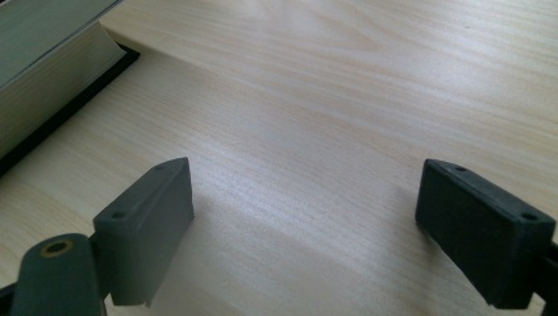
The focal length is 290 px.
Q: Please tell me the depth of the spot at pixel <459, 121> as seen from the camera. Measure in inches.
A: Roughly 4.9 in.
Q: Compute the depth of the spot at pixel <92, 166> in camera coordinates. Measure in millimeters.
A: It's about 114 mm away.
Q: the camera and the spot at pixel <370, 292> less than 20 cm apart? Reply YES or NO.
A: YES
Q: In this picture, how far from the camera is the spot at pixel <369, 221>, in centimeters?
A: 10.3 cm from the camera.
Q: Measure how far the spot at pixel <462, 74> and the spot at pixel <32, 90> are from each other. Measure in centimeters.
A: Looks like 18.7 cm.
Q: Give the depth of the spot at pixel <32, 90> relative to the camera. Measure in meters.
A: I'd say 0.111 m.
